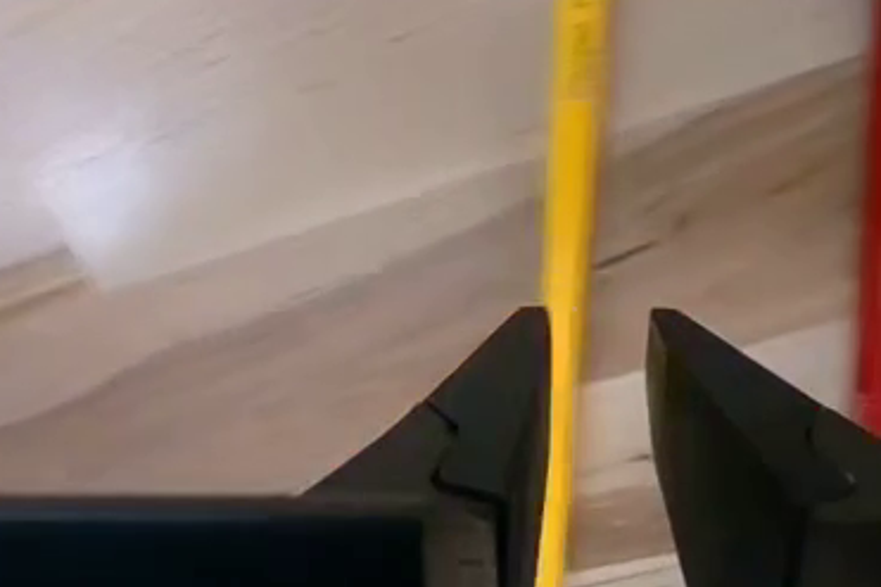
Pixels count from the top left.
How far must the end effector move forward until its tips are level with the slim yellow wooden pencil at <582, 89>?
0.9 in.
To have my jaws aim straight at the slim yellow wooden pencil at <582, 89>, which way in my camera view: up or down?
Up.
